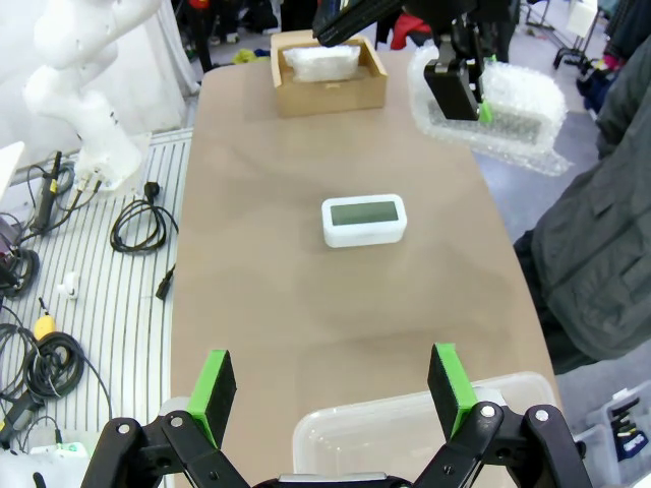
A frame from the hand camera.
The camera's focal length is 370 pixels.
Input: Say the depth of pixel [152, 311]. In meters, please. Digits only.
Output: 0.711
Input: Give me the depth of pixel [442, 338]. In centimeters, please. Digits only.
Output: 53.5
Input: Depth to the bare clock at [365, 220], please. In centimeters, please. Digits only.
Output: 60.2
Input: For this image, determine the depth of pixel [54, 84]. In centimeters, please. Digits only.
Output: 59.6
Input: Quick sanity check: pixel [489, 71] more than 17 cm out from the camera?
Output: Yep.
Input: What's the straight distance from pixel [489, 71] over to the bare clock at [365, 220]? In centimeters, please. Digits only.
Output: 34.4
